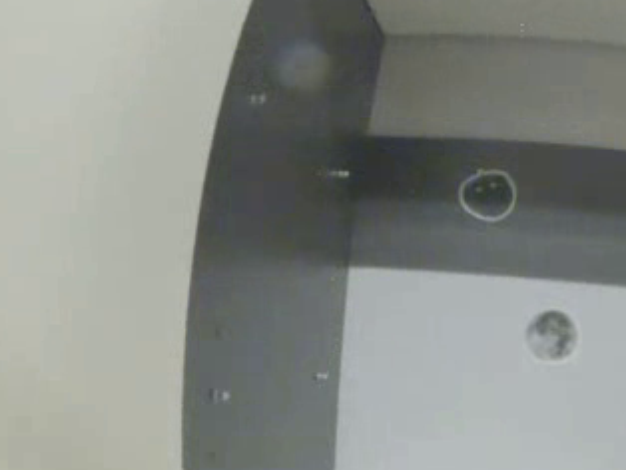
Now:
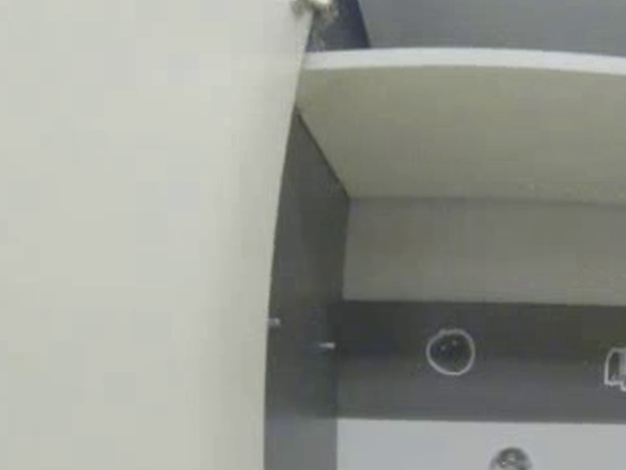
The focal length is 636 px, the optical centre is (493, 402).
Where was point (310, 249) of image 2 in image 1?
[328, 60]
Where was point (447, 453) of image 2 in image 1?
[477, 312]
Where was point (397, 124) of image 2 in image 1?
out of view
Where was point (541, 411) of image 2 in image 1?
[592, 271]
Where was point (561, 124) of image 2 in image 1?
out of view
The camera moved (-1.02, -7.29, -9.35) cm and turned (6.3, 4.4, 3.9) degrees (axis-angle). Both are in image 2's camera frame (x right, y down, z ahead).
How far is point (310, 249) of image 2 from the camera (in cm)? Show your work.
Same point in image 1: (328, 60)
Lens distortion: too large to triangulate
Estimated depth ≈ 45.9 cm
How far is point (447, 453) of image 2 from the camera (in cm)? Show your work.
Same point in image 1: (477, 312)
Lens distortion: too large to triangulate
Estimated depth ≈ 59.0 cm
